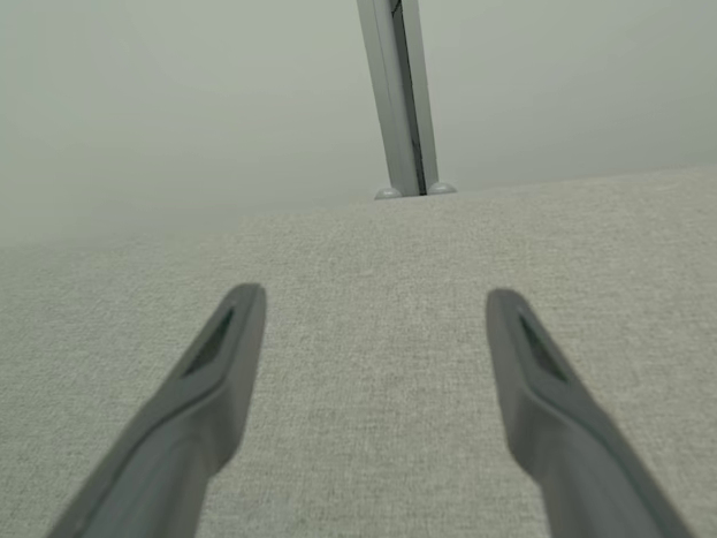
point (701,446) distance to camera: 19.2 centimetres
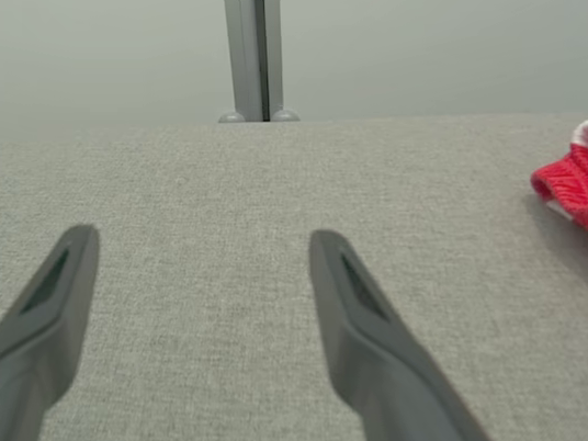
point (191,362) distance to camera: 20.6 centimetres
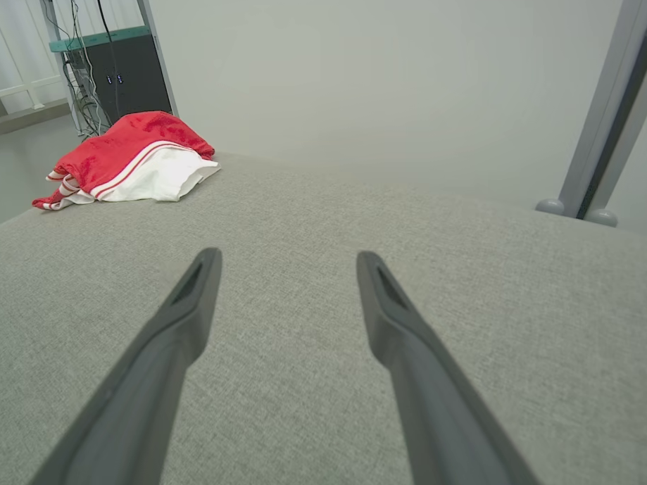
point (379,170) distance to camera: 72.1 centimetres
